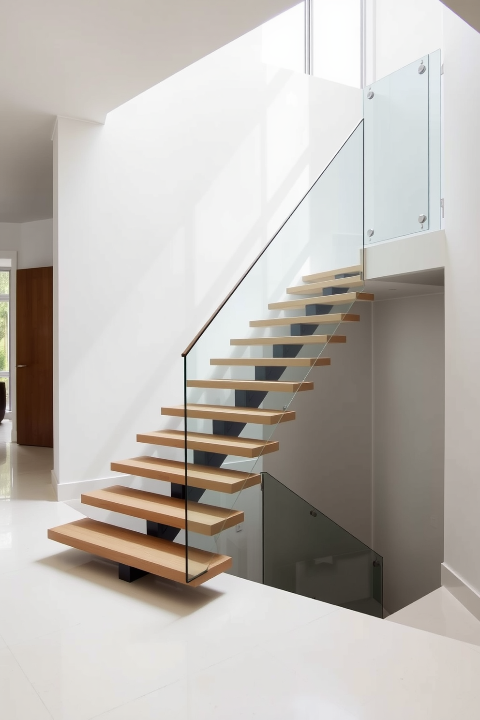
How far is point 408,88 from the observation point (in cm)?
467

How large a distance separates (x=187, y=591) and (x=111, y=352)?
2495 mm

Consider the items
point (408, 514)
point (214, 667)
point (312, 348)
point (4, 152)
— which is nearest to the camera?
point (214, 667)

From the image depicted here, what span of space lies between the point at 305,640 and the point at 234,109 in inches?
197

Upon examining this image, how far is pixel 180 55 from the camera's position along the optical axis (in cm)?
366

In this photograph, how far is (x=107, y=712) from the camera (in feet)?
6.35

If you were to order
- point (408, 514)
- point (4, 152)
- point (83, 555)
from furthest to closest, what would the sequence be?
point (408, 514) → point (4, 152) → point (83, 555)

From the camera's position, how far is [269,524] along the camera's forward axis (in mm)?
4844

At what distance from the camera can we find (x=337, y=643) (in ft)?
7.77

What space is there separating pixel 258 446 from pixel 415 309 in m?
3.58

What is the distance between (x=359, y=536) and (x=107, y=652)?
5.12 metres

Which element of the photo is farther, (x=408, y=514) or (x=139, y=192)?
(x=408, y=514)

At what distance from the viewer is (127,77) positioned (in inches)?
154

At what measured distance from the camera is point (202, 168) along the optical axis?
538cm

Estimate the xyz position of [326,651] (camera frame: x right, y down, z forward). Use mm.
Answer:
(370, 1238, 2311)

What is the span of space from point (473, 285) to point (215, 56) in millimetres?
3647

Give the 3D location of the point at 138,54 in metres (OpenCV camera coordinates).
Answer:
(-0.68, -2.03, 3.62)

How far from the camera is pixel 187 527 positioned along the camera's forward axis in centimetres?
290

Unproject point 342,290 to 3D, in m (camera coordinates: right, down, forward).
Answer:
(0.91, -0.61, 4.80)

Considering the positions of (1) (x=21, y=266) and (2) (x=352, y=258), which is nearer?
(2) (x=352, y=258)

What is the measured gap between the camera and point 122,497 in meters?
3.79

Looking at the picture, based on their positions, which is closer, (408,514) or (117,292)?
(117,292)

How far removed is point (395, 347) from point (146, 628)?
16.1ft
